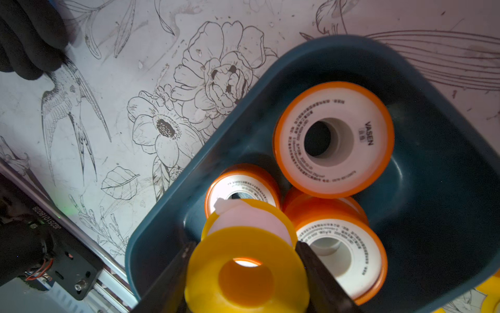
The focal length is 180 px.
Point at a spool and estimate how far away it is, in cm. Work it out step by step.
Pixel: (334, 174)
Edge pixels: (298, 95), (369, 184)
Span in the image = √((369 − 298)² + (184 − 95)²) = 114 px
Real span ≈ 7.2 cm
Distance = focal length × real span ÷ span in the image = 180 × 7.2 ÷ 114 = 11.4 cm
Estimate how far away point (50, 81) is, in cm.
20.5
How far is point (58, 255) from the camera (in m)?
0.23
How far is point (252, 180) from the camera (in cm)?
14.8
